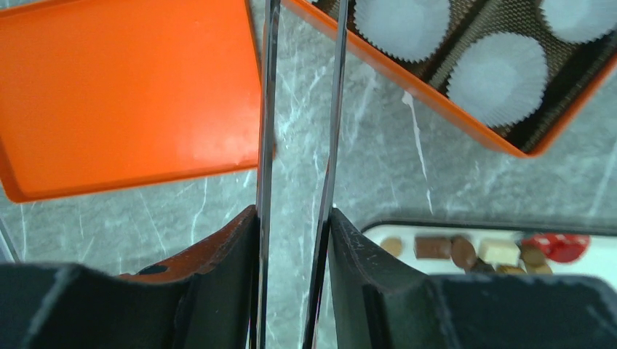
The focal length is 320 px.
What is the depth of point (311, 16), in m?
0.270
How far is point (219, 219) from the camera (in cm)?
36.2
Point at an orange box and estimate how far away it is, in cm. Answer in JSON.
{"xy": [414, 86], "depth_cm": 27.4}
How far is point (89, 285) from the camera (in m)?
0.037
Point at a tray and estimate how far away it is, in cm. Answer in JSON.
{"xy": [132, 90], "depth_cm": 33.7}
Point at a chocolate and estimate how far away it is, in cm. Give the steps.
Pixel: (434, 247)
Endpoints: (414, 247), (451, 248)
Size in the image = √((451 − 414)² + (248 − 247)²) = 37 px
Real size ≈ 3.9 cm
Depth = focal length × real size ÷ size in the image = 320 × 3.9 ÷ 37 = 33.7 cm
